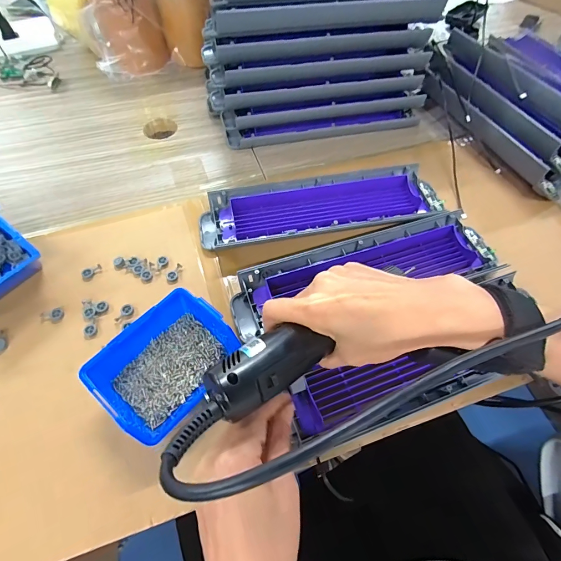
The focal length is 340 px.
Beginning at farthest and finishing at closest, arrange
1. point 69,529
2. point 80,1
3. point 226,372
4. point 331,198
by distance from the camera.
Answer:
point 80,1
point 331,198
point 69,529
point 226,372

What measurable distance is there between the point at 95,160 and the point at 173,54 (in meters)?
0.269

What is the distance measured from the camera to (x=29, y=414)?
30.2cm

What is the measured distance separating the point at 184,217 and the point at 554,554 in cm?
60.1

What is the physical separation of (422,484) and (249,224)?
0.388 meters

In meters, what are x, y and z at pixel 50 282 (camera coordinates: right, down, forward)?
(-0.249, 0.002, 0.364)

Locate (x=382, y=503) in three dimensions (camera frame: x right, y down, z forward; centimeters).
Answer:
(13.1, 28.6, 43.2)

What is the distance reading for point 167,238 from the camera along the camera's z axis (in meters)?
0.398

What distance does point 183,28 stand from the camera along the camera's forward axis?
1.857ft

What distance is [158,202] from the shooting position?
1.429 feet

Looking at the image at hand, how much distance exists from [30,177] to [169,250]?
0.826 ft

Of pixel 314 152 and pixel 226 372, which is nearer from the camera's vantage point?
pixel 226 372

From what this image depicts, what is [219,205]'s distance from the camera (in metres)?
0.406

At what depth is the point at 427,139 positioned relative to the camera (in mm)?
518

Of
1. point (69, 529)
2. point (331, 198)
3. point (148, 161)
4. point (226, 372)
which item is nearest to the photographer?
point (226, 372)

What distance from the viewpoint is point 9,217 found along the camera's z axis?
0.417 metres

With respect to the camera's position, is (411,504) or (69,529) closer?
(69,529)

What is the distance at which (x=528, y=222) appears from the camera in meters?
0.428

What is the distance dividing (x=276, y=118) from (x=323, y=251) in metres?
0.230

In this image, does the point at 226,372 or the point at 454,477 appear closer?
the point at 226,372

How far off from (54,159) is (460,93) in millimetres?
586

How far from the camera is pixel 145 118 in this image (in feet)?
1.758

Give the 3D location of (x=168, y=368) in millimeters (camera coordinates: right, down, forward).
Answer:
(-100, 78, 301)
